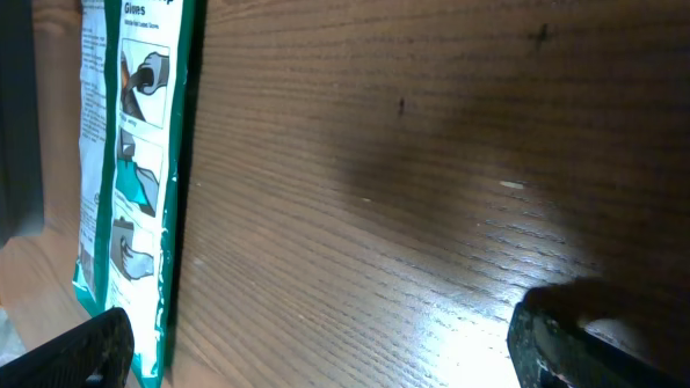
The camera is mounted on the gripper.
horizontal and vertical TCP correction for the packet ... Left by 9.4cm; up by 7.4cm
